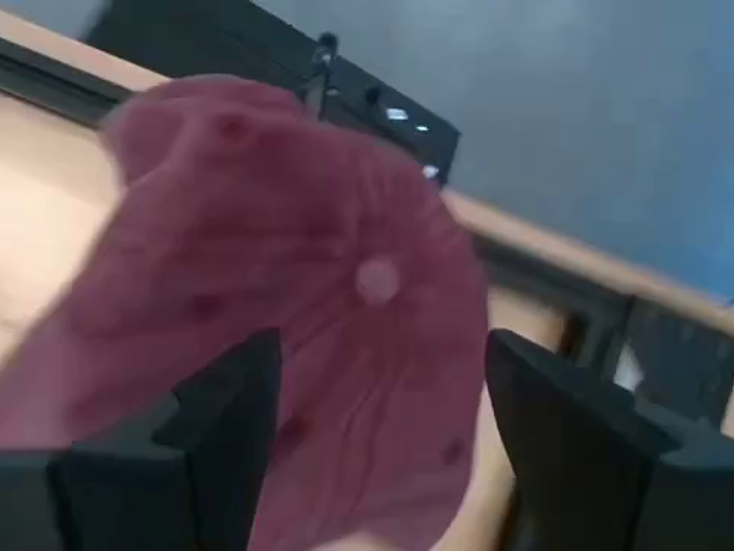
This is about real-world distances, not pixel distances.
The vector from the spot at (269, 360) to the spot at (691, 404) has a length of 238 millimetres.
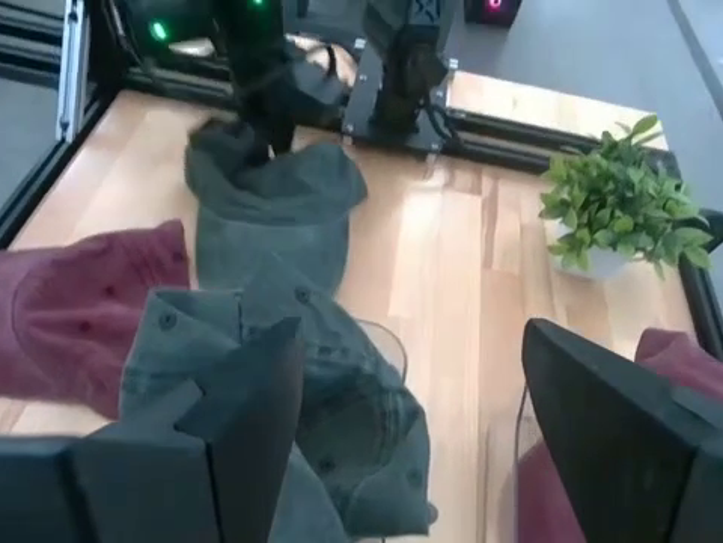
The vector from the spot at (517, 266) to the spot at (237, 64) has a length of 355 millimetres.
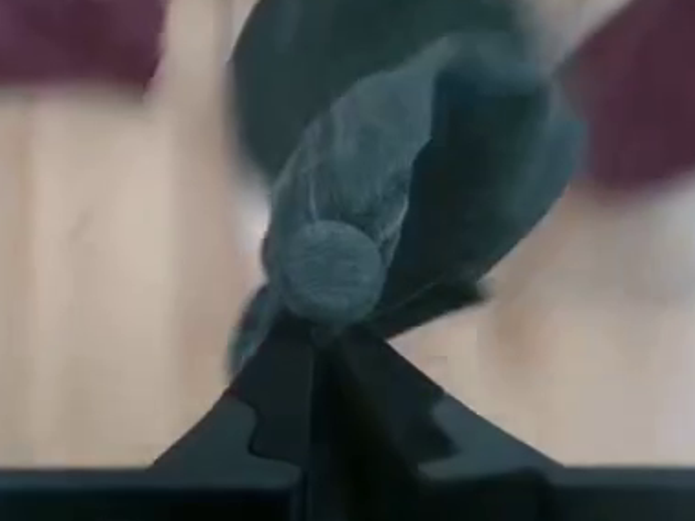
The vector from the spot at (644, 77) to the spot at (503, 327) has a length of 207 millimetres.
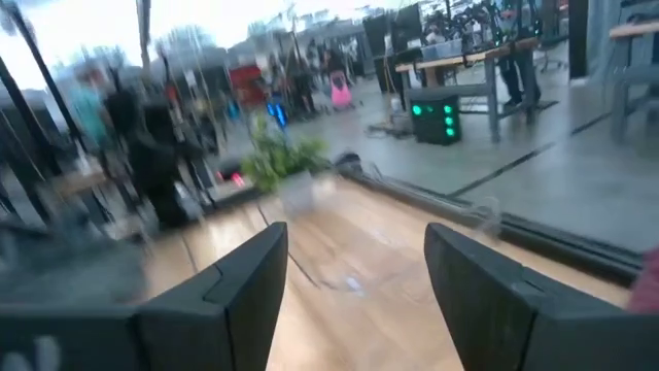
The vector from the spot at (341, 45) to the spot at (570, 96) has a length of 2713 millimetres.
